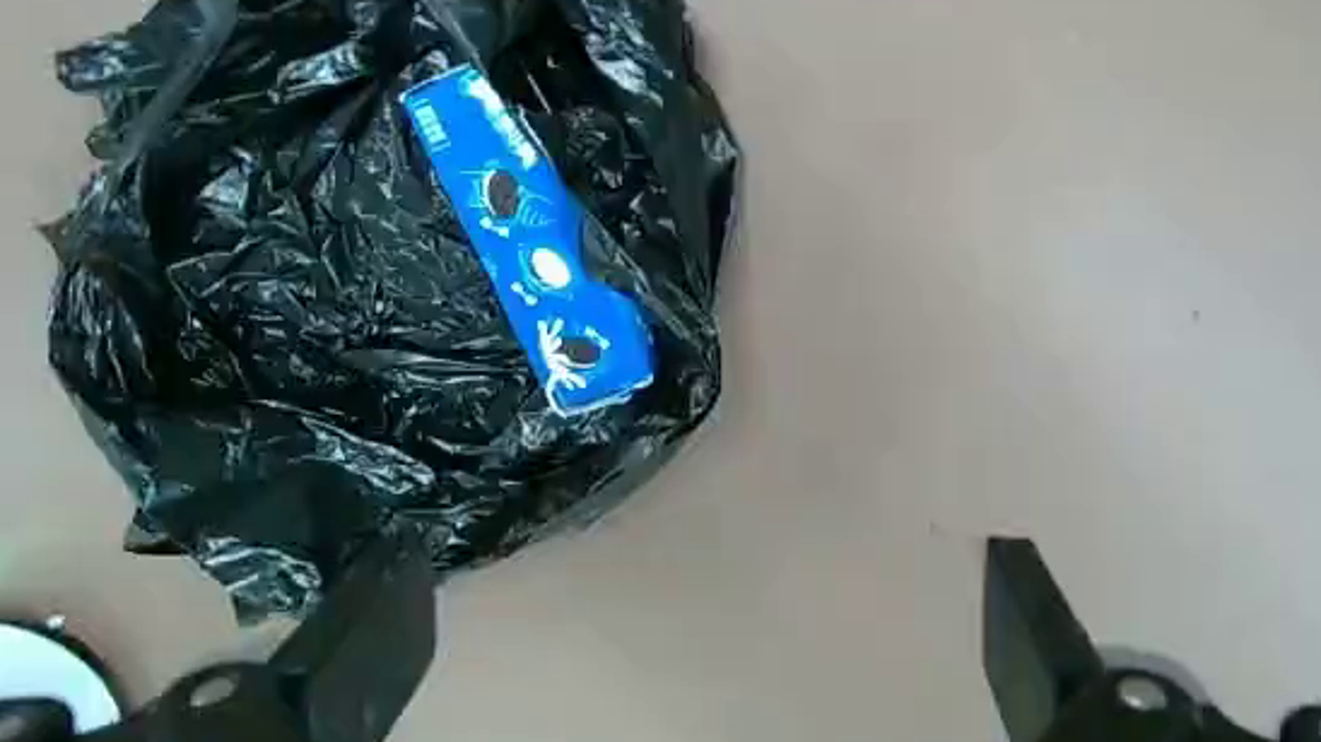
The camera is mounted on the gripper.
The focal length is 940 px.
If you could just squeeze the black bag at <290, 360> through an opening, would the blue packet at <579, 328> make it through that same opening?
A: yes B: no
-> A
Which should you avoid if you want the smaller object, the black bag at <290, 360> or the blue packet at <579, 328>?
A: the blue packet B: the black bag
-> B
